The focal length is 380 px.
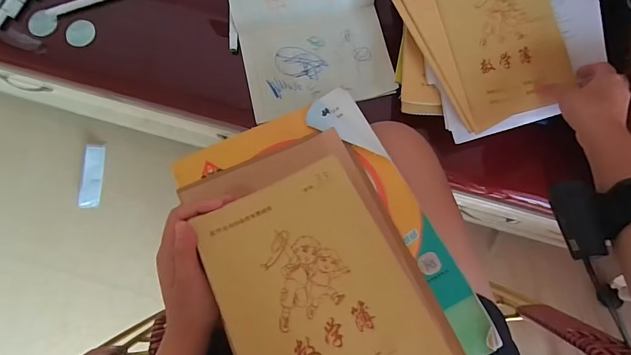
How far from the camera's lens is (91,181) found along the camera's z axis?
1.021 metres

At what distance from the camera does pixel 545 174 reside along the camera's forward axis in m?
0.637

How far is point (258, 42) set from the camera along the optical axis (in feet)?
1.828

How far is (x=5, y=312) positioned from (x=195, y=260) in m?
1.104

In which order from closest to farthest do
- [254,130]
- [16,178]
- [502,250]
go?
1. [254,130]
2. [502,250]
3. [16,178]

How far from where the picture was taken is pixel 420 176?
412mm

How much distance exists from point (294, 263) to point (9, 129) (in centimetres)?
119.2

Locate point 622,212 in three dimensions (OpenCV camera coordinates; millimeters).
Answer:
(269, 30, 323)

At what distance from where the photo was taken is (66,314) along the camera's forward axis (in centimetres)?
93.2

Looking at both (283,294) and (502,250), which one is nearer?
(283,294)

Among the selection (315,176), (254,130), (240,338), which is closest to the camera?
(240,338)

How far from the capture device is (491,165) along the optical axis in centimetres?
68.0

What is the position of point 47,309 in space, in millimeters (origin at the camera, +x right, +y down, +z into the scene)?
(-626, 306, 938)

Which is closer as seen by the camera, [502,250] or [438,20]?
[438,20]

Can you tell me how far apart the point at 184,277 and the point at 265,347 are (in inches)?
3.43

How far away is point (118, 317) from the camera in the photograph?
94.4 centimetres

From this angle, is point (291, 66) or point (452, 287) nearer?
point (452, 287)

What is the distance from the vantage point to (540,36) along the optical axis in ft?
1.526

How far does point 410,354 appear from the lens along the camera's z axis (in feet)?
0.994

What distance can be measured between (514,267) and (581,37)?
0.611 metres

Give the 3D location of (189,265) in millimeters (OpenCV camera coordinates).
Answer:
(-104, 73, 326)

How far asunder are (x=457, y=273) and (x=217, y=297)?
0.208 m

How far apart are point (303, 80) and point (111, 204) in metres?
0.725
